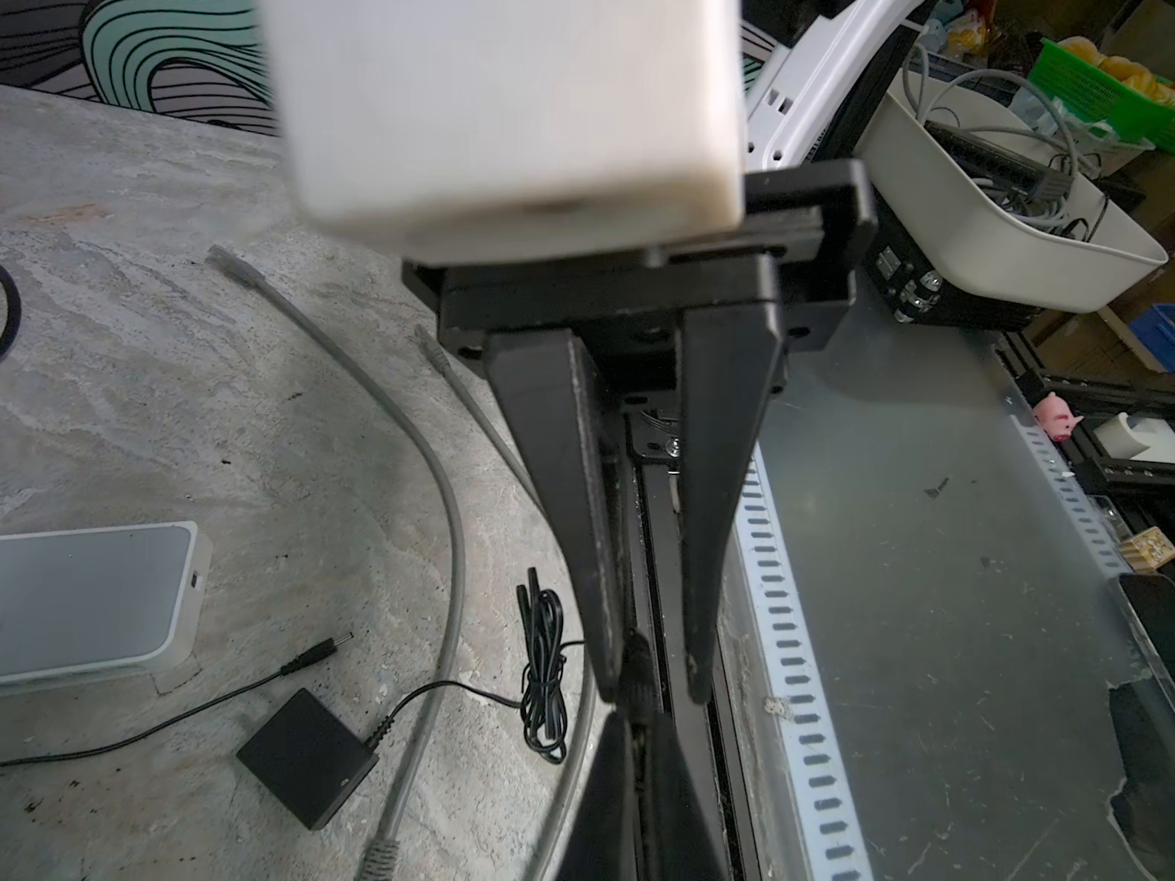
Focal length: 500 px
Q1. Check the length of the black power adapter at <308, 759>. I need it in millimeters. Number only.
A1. 51

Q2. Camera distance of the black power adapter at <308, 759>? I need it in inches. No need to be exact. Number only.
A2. 9

